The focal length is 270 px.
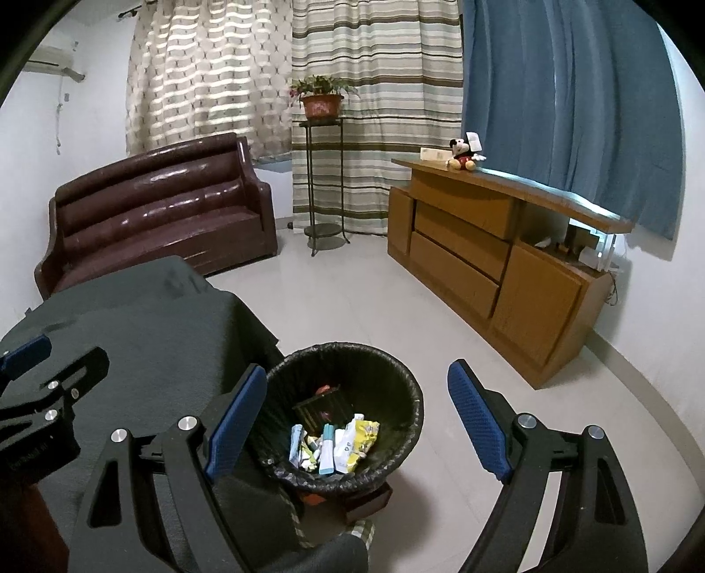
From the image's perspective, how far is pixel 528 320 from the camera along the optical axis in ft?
2.78

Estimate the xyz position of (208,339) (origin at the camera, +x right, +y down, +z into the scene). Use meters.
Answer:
(-0.175, 0.051, 0.282)

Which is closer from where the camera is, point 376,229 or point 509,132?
point 509,132

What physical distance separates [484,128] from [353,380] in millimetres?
1601

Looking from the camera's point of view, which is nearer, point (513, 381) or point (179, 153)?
point (513, 381)

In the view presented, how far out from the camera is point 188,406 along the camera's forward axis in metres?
0.20

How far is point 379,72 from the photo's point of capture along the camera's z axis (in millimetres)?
1441

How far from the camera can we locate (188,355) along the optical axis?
0.26m

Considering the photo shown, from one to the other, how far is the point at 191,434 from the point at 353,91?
6.648 ft

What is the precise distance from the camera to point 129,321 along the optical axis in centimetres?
30.3

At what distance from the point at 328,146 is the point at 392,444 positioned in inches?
79.91

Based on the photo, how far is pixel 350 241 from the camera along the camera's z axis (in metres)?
2.09

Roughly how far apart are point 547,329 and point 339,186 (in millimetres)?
1731

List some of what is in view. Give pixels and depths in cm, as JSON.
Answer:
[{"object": "black liner", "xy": [410, 388], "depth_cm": 34.2}, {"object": "dark box", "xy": [319, 408], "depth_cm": 39.6}]

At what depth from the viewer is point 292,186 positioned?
215.5 centimetres

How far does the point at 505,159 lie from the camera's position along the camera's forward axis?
1238mm

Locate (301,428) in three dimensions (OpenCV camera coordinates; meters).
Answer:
(-0.088, 0.209, 0.387)

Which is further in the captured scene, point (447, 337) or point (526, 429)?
point (447, 337)
